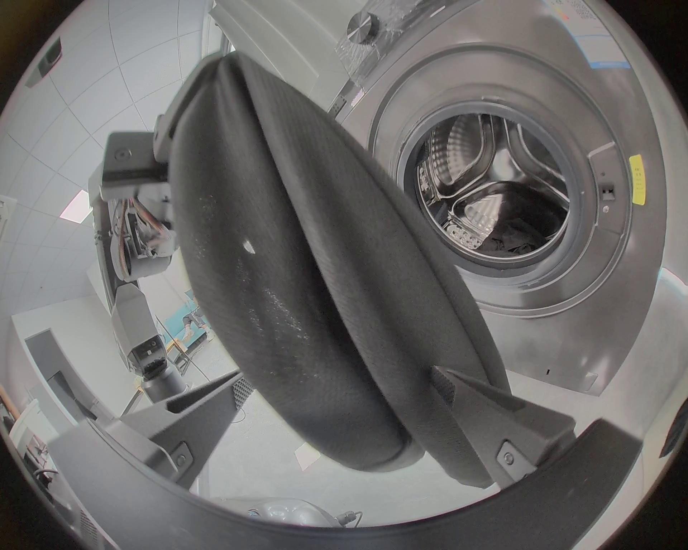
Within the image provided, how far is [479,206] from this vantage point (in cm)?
49.6

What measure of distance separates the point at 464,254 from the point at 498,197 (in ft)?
0.843

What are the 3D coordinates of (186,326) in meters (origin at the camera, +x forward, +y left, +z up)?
(2.574, 2.749, -0.899)

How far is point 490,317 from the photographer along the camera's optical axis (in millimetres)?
343

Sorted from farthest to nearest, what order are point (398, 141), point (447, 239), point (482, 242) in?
point (482, 242)
point (447, 239)
point (398, 141)

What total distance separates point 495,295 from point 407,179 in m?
0.293

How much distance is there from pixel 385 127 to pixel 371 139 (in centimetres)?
4.3

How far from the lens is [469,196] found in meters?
0.499

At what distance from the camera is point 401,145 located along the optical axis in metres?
0.275

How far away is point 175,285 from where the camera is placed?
287.7 cm

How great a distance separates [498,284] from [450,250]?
0.136 metres

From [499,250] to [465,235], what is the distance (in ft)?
0.483

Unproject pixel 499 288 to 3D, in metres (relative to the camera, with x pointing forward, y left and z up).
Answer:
(0.295, -0.299, -0.026)

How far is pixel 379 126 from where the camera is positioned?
0.277 m

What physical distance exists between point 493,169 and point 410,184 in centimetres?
28.9

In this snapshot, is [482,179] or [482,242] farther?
[482,242]

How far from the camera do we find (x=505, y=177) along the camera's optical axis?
1.200ft

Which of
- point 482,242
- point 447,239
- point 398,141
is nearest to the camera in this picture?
point 398,141

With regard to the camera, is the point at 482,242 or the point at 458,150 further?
the point at 482,242

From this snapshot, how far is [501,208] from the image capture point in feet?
1.452

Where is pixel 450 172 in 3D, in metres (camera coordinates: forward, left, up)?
(0.493, -0.335, 0.324)

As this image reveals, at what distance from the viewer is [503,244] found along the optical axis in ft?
1.345
